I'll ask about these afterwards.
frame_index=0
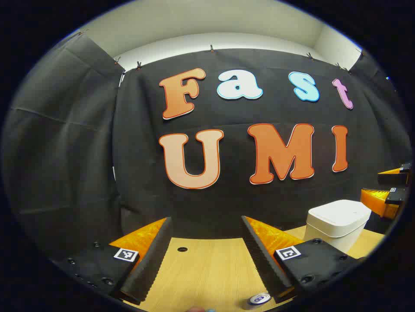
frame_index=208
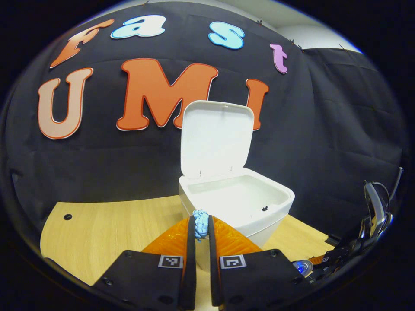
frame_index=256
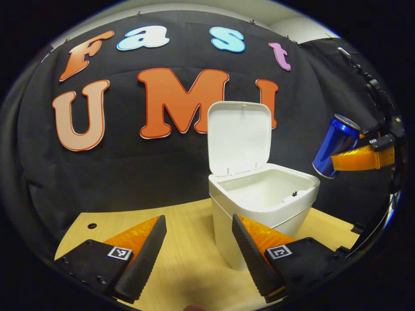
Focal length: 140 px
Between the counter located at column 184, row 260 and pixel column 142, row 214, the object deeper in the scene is pixel column 142, row 214.
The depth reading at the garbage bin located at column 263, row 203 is 41.5 cm.
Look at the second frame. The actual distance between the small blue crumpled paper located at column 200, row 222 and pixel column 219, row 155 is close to 24.5 cm.
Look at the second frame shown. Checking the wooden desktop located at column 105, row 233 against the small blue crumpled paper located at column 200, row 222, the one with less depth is the small blue crumpled paper.
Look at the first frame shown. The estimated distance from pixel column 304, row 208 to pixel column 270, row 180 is 27.0 cm.
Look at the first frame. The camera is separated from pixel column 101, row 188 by 55.2 cm.
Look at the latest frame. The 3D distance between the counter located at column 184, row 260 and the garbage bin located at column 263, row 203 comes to 33.5 cm.
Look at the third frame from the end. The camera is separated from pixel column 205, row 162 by 64.9 cm.
